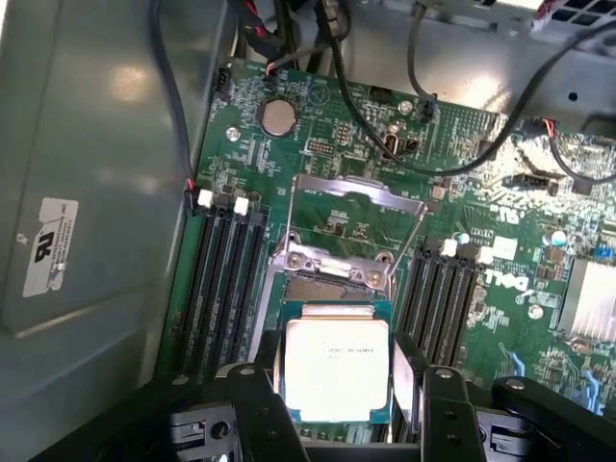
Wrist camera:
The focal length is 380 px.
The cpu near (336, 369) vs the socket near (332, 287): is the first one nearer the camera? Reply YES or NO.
YES
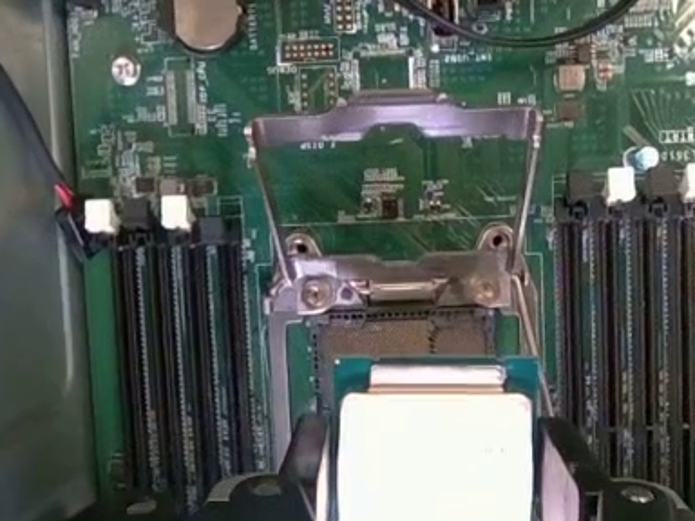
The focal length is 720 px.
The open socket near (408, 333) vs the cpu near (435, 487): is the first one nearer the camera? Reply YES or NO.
NO
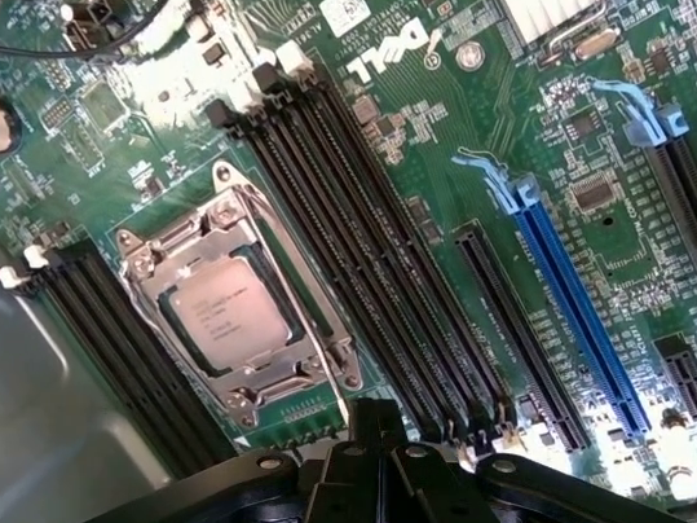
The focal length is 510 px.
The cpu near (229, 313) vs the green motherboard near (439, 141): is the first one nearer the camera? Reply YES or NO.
NO
